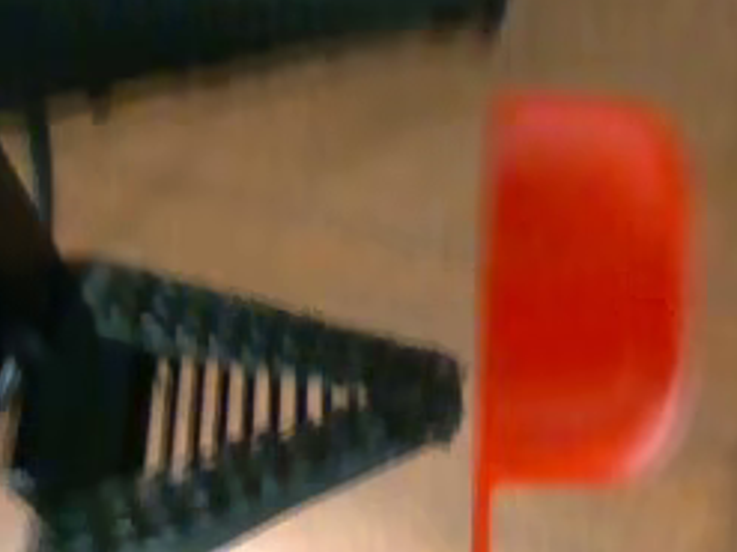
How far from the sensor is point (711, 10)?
0.286m

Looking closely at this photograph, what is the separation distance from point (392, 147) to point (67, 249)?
0.165 meters

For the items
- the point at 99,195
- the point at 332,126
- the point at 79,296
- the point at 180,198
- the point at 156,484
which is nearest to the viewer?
the point at 156,484

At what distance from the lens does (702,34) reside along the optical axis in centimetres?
28.6

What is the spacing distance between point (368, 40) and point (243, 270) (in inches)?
11.46

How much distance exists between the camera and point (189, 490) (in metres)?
0.167

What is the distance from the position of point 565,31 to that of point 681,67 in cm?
4.3

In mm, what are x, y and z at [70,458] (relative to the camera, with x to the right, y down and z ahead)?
(-50, 32, 172)

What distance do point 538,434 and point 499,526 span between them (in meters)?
0.184

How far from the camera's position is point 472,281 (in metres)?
0.314

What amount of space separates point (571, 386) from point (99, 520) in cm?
9.0

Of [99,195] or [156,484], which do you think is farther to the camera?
[99,195]

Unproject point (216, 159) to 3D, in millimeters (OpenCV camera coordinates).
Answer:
(-57, -44, 394)

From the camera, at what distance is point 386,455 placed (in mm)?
171

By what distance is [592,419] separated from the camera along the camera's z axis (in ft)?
0.373

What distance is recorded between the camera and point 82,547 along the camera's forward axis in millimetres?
162

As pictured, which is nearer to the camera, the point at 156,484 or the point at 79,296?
the point at 156,484

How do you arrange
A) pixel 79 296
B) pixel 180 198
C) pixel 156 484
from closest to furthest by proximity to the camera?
pixel 156 484
pixel 79 296
pixel 180 198

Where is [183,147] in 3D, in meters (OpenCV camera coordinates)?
(-0.071, -0.050, 0.406)

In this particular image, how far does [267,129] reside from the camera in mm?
381

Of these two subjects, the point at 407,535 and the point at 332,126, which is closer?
the point at 407,535

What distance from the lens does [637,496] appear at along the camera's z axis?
0.871 feet
